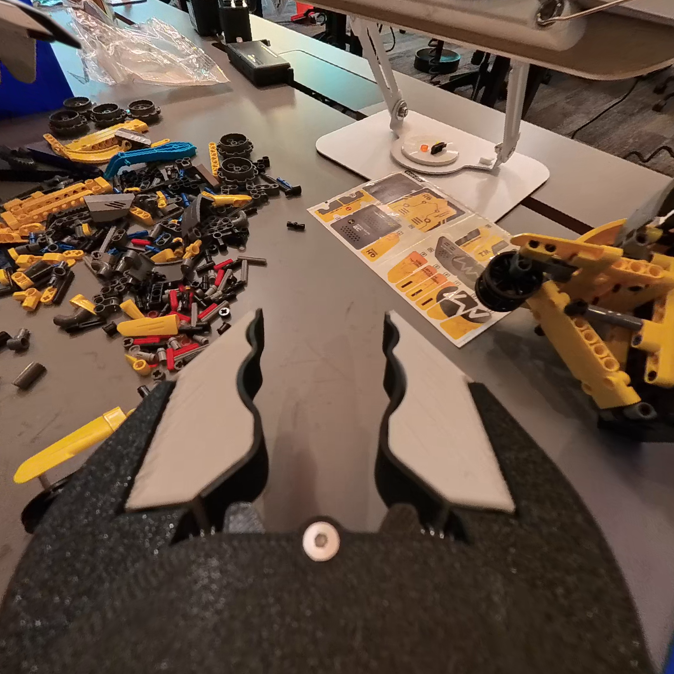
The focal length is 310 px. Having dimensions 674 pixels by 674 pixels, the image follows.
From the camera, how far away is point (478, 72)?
6.793 feet

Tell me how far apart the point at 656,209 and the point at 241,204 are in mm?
288

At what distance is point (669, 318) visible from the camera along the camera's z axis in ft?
0.519

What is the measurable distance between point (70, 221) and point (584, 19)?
1.240 ft

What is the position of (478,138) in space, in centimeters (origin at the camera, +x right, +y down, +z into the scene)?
(16.9, -23.9, 38.6)

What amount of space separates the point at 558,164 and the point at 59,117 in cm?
58.2

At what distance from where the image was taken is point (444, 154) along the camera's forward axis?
345 mm

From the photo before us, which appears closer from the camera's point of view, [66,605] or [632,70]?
[66,605]

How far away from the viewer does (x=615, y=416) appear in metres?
0.166

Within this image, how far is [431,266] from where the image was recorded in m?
0.260

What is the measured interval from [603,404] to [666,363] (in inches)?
1.28

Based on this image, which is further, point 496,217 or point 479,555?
point 496,217

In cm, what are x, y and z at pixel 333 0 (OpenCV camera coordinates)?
(-0.3, -25.9, 24.6)

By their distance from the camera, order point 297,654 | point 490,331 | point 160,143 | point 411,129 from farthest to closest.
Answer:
1. point 411,129
2. point 160,143
3. point 490,331
4. point 297,654

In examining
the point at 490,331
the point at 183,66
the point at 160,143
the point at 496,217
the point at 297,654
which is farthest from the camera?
the point at 183,66

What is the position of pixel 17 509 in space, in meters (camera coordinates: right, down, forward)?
(-0.159, 0.086, 0.149)

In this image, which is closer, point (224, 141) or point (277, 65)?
point (224, 141)

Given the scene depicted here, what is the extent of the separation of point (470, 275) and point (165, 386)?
0.775ft

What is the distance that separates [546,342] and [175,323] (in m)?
0.255

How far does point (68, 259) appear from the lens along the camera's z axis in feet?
0.807

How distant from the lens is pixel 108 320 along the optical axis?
0.217 meters

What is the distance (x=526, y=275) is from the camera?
183 mm

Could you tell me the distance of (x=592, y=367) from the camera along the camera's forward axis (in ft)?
0.550
